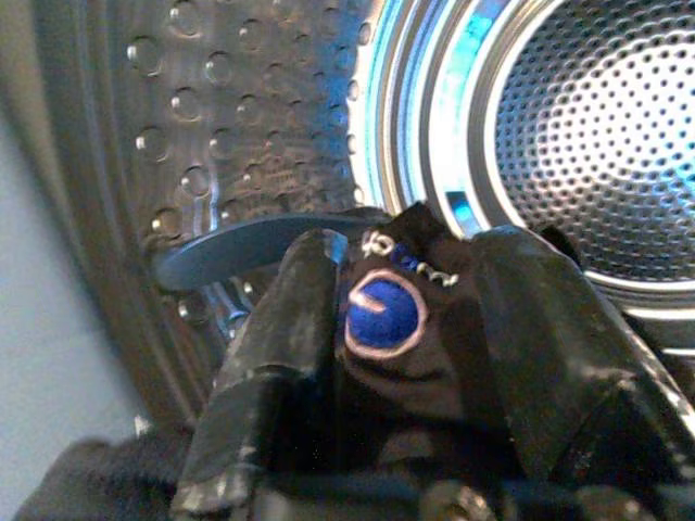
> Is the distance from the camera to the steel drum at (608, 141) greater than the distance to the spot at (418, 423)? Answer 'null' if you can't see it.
Yes
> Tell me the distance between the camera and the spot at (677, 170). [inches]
17.7 inches
